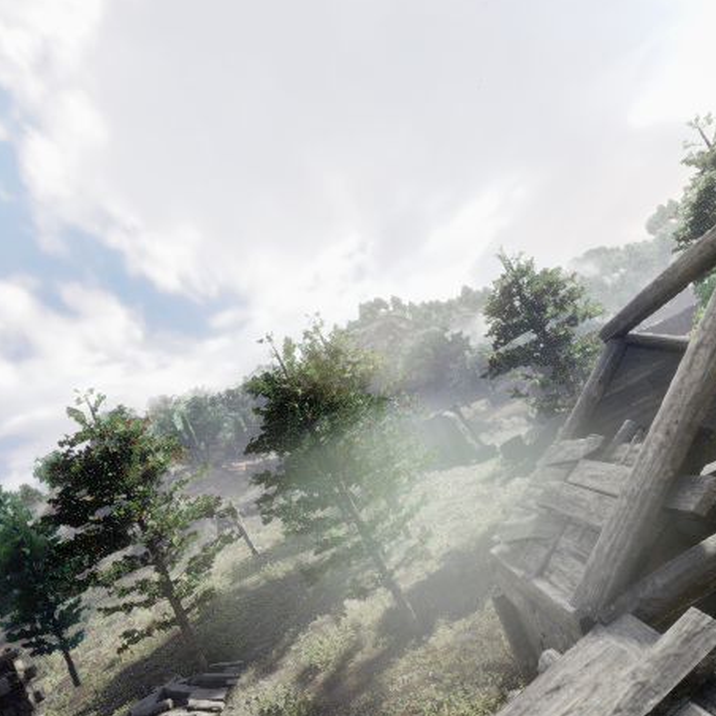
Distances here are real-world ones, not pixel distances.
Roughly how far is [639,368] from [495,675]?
775 centimetres

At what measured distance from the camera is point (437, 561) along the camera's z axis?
19.8 m

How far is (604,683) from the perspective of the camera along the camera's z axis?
3807 mm

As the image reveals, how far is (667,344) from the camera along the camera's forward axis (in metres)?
10.2

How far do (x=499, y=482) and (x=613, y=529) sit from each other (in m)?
24.3

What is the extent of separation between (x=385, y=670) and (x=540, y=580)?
8464 millimetres

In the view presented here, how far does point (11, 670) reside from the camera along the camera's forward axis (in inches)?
708

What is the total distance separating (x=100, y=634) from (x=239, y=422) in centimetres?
4934

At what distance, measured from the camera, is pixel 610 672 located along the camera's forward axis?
12.7 ft

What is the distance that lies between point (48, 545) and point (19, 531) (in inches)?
81.3

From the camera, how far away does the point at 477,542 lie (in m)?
20.3

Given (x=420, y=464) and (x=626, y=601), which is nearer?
(x=626, y=601)

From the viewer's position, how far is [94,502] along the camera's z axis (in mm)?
19436

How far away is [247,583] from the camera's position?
2816cm

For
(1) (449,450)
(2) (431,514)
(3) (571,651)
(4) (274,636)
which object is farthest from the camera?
(1) (449,450)

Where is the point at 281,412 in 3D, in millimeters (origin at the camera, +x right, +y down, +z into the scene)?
(-2190, 1708, 15085)

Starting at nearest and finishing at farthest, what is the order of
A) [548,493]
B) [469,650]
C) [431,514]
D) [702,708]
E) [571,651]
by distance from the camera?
1. [702,708]
2. [571,651]
3. [548,493]
4. [469,650]
5. [431,514]

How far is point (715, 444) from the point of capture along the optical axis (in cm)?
536

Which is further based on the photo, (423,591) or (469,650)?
(423,591)

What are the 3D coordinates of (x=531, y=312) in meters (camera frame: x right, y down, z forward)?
(8.70, -2.10, 24.74)

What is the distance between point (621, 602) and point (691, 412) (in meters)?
2.17

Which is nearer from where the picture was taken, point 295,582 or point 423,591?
point 423,591

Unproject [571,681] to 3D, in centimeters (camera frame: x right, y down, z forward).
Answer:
(191, 290, 416)
